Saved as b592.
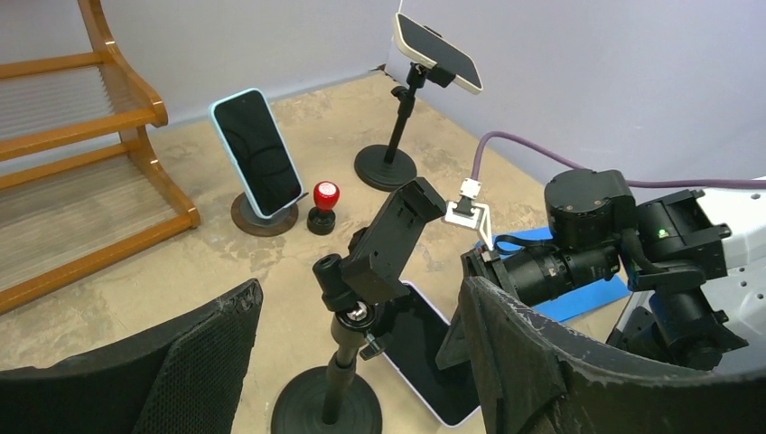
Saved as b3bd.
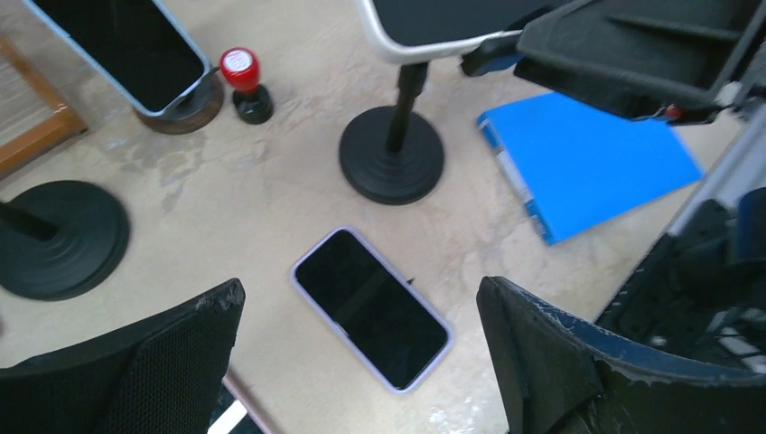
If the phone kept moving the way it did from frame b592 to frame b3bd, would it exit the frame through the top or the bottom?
the bottom
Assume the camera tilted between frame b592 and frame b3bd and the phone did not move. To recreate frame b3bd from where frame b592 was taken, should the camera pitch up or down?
up
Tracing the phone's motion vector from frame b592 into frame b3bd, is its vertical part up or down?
down
